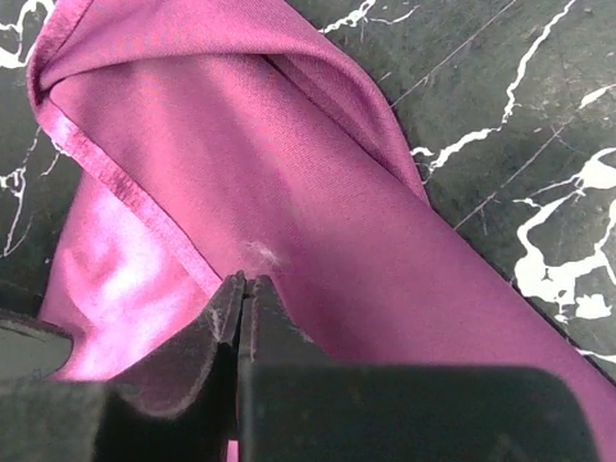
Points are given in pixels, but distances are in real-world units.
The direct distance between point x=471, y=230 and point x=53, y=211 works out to 16.4 centimeters.
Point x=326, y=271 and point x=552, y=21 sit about 8.8 centimeters from each other.
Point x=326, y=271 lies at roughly 16.0 centimeters from the camera.
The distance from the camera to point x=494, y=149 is 15.3 centimeters.
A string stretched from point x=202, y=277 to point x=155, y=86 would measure 6.2 centimeters.
